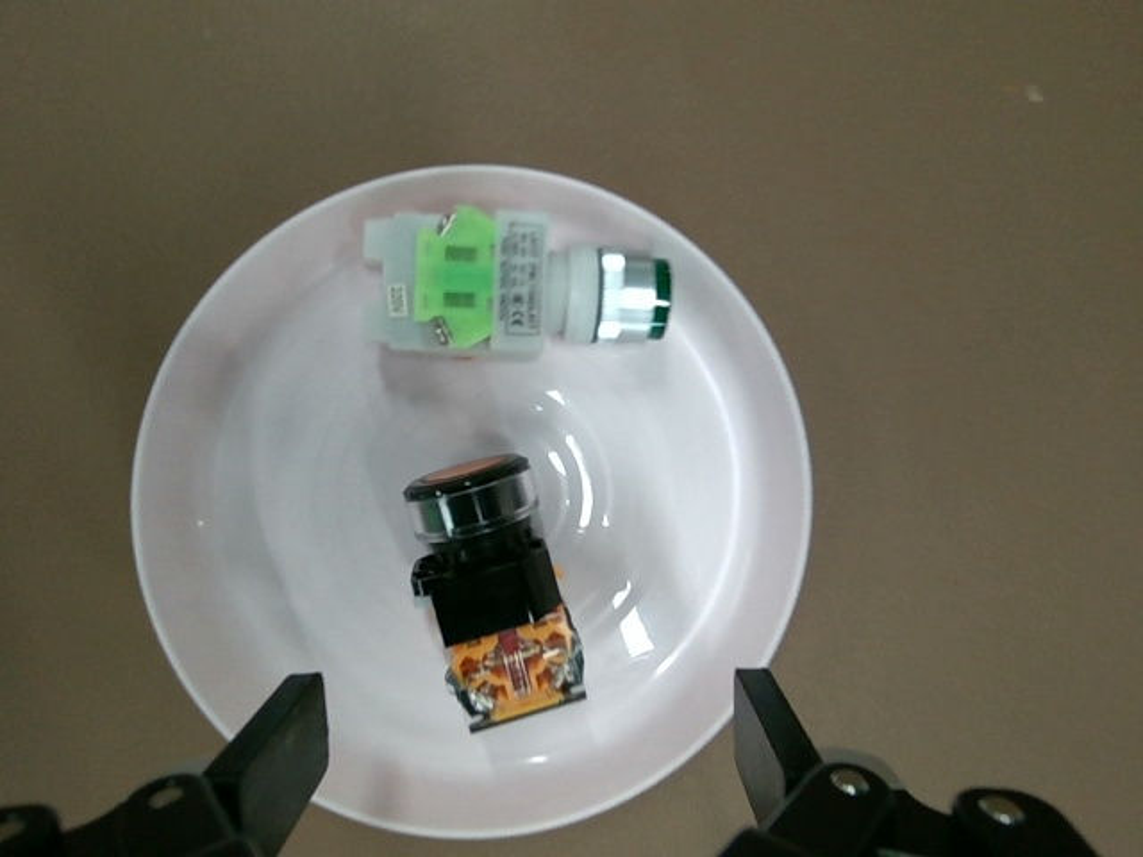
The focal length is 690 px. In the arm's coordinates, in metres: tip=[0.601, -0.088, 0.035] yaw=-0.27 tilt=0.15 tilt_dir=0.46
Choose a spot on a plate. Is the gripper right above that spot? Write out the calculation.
Plate: pixel (288, 429)
Going straight down, the gripper lands at: (526, 656)
Error right in the image ≈ -0.067 m
Error up in the image ≈ 0.060 m
Image right, in the arm's axes = (cos(yaw), sin(yaw)) = (cos(-0.27), sin(-0.27)) = (0.964, -0.267)
Image up, in the arm's axes = (-sin(yaw), cos(yaw)) = (0.267, 0.964)
Move = error right × image right + error up × image up = -0.067 × (0.964, -0.267) + 0.060 × (0.267, 0.964) = (-0.049, 0.076) m
Goal = tip + move = (0.601, -0.088) + (-0.049, 0.076) = (0.552, -0.012) m
Length of the move = √((-0.049)² + 0.076²) = 0.090 m
Lined up (within 0.02 m)? 0.090 ≥ 0.02, so no
